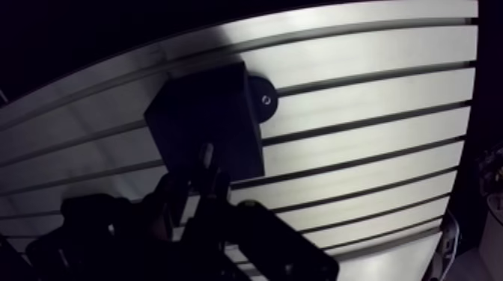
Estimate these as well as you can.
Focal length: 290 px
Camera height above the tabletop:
0.247 m.
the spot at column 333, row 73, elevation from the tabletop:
0.000 m.
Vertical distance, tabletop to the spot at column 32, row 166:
0.000 m.
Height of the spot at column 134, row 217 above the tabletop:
0.168 m.
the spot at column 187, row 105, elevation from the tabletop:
0.066 m.
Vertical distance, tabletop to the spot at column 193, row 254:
0.188 m.
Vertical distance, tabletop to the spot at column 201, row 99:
0.065 m.
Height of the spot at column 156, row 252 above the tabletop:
0.188 m.
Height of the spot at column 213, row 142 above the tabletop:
0.070 m.
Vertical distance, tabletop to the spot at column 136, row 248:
0.187 m.
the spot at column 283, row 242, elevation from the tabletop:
0.178 m.
